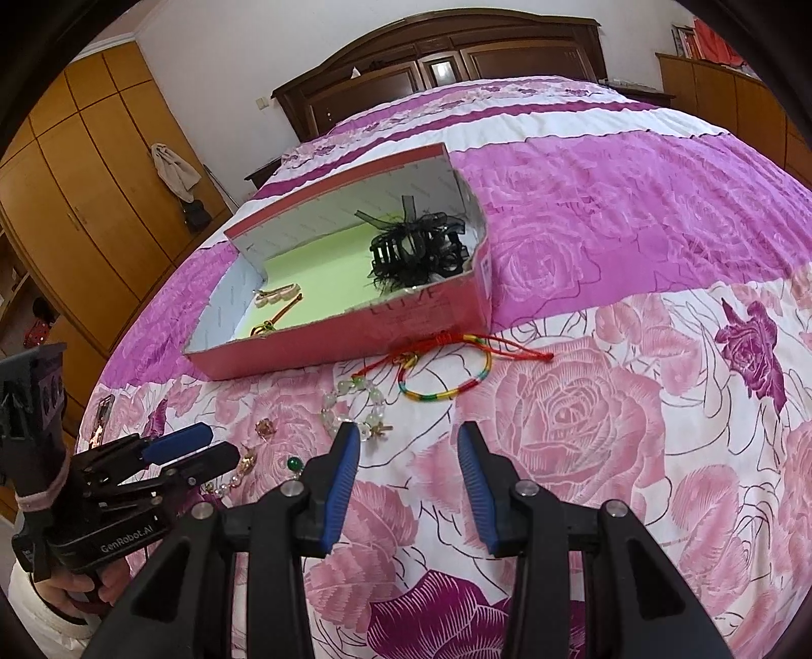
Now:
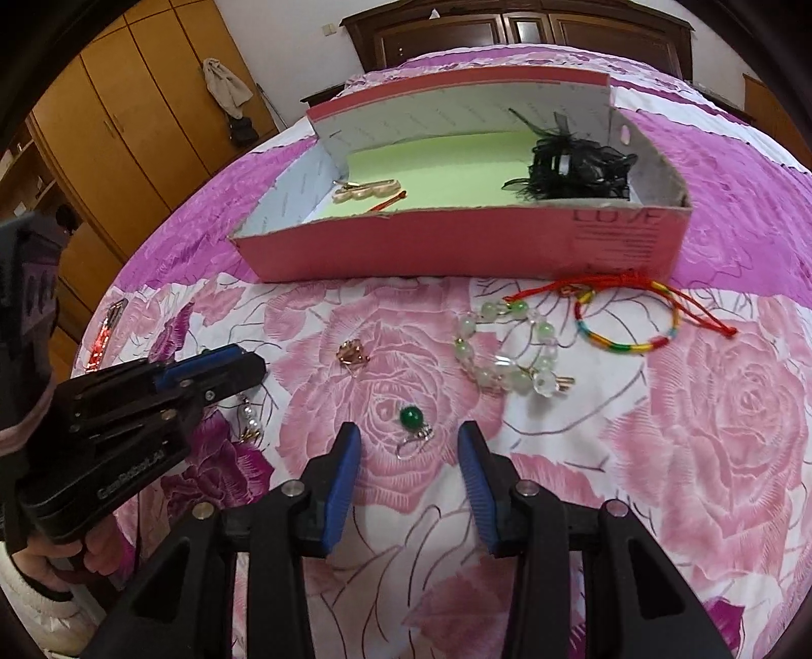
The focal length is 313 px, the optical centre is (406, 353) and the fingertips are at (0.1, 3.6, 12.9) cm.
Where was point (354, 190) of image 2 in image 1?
[268, 296]
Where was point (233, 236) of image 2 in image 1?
[184, 351]
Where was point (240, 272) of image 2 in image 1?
[196, 374]
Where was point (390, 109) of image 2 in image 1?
[284, 222]
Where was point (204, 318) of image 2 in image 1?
[176, 411]
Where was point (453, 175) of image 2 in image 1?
[337, 270]
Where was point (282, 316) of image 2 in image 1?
[226, 406]
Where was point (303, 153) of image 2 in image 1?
[228, 270]
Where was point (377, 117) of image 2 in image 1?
[277, 229]
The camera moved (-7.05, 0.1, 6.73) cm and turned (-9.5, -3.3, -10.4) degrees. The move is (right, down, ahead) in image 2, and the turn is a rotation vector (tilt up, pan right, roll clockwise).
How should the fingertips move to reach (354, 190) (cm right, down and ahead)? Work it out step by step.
In image 1: (268, 296)
Lens distortion: too large to triangulate
Depth ~ 24.1 cm
Right of the camera ~ -4.5 cm
Down from the camera ~ -14.0 cm
Offset = (right, down, depth) - fingertips = (-4.5, -14.0, 24.1) - (0.1, 3.6, 12.9) = (-4.6, -17.6, 11.2) cm
Between the fingers? no
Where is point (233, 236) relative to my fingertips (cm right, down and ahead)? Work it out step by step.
In image 1: (184, 351)
Lens distortion: too large to triangulate
Depth ~ 18.4 cm
Right of the camera ~ -12.1 cm
Down from the camera ~ -8.2 cm
Offset = (right, down, depth) - fingertips = (-12.1, -8.2, 18.4) - (0.1, 3.6, 12.9) = (-12.2, -11.8, 5.5) cm
Between the fingers? no
